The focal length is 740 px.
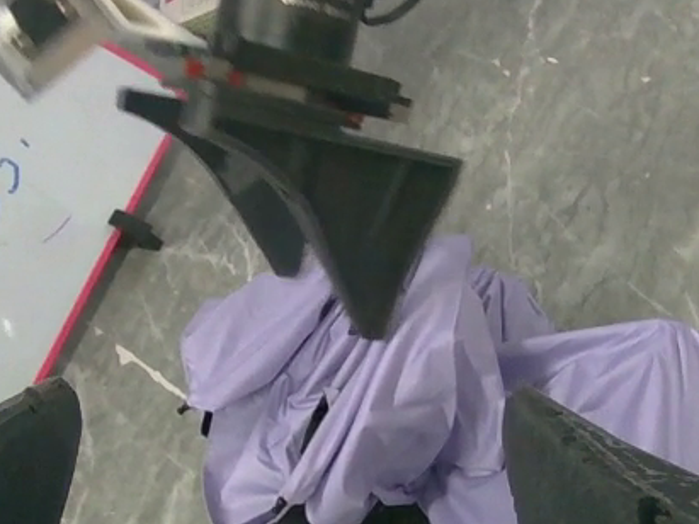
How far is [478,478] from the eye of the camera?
1.010 feet

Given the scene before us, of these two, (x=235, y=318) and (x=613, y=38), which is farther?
(x=613, y=38)

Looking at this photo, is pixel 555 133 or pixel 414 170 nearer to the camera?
pixel 414 170

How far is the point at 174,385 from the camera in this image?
487mm

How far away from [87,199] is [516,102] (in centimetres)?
31.8

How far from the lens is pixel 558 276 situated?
436 millimetres

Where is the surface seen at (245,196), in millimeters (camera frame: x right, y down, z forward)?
(-50, -31, 351)

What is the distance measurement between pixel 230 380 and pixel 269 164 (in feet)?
0.473

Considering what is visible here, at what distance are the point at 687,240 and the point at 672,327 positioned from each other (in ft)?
0.436

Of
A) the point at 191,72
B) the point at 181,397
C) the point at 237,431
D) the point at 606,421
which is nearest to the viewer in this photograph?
the point at 191,72

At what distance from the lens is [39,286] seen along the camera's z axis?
512mm

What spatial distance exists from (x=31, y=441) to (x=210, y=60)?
0.160 metres

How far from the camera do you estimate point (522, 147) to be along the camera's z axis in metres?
0.498

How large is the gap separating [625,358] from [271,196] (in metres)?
0.175

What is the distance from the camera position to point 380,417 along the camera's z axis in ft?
0.988

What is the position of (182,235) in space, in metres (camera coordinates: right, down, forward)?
(-0.128, -0.020, 0.563)

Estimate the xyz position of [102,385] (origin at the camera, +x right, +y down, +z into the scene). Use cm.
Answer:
(-17.5, 8.7, 50.8)

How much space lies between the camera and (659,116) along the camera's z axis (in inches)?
18.72

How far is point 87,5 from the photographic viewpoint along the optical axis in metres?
0.247

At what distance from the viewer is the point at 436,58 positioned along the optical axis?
0.574 m

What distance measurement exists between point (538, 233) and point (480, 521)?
0.687 ft

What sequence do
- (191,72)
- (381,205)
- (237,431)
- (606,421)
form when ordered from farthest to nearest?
(237,431) > (606,421) > (381,205) > (191,72)

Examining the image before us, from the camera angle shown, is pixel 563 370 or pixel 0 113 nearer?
pixel 563 370
